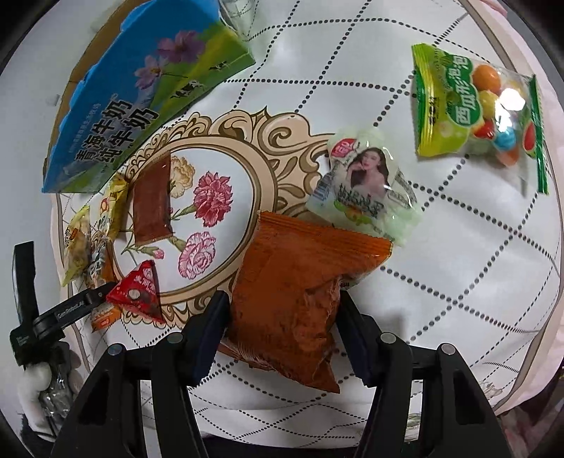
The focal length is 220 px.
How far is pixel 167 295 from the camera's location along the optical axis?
175 millimetres

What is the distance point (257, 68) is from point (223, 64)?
0.031 meters

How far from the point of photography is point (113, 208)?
0.199 metres

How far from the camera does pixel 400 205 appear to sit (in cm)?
10.8

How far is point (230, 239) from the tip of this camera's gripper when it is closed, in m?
0.063

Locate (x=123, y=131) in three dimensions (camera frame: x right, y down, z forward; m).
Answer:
(-0.173, -0.117, 0.173)

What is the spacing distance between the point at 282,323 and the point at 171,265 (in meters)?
0.137

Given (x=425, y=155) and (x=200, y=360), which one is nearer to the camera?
(x=200, y=360)

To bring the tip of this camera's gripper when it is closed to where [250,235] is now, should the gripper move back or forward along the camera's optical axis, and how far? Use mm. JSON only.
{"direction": "forward", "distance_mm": 28}

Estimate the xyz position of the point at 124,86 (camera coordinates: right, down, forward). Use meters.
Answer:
(-0.133, -0.129, 0.115)

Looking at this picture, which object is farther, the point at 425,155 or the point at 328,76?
the point at 328,76

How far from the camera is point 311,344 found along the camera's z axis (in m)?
0.087

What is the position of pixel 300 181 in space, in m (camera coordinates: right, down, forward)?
(0.014, -0.038, 0.145)

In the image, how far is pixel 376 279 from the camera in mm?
114

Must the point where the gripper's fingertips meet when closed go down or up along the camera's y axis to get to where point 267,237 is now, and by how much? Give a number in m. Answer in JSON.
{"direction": "up", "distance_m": 0.037}

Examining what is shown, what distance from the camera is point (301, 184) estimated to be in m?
0.144

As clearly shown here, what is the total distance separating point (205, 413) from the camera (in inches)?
7.83

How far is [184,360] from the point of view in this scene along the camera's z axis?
63 mm

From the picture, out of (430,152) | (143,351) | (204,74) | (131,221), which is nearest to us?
(143,351)

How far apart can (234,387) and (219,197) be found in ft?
0.503

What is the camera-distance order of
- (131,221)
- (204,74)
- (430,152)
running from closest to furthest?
(430,152)
(204,74)
(131,221)

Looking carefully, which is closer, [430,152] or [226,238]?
[430,152]

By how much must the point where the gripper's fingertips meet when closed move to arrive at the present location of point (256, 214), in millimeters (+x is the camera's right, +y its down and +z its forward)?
(-18, -54, 28)

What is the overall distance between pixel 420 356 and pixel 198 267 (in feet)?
0.537

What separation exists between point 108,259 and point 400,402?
326mm

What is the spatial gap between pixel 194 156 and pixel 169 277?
0.114 metres

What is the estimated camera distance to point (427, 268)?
10.2 centimetres
